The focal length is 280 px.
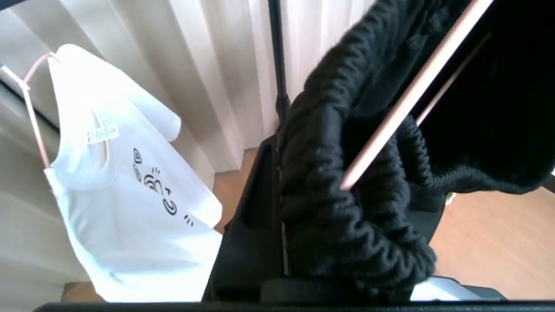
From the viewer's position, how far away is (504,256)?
116.1 cm

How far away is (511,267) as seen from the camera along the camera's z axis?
3.729ft

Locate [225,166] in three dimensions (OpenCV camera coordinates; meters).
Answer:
(-0.253, 0.049, 1.443)

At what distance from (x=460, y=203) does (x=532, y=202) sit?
307 mm

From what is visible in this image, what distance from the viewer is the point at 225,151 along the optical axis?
4.308 ft

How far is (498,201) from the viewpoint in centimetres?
128.5

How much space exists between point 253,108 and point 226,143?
7.73 inches

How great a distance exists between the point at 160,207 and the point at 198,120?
0.68 metres

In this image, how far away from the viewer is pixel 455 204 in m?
1.30

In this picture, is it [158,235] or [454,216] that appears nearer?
[158,235]

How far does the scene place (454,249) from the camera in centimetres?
120.2

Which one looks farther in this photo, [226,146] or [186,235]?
[226,146]

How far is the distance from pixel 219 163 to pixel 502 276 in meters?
1.31

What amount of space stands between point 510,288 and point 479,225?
0.834 ft

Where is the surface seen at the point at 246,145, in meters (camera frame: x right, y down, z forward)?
(-0.149, -0.063, 1.461)

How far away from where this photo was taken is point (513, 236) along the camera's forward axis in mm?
1198

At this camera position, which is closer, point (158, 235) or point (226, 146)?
point (158, 235)

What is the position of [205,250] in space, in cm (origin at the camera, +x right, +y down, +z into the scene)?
(-14.8, 20.0, 59.7)

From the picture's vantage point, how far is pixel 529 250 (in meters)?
1.16

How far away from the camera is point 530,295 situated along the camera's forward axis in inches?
42.04

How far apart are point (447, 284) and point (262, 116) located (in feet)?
3.13
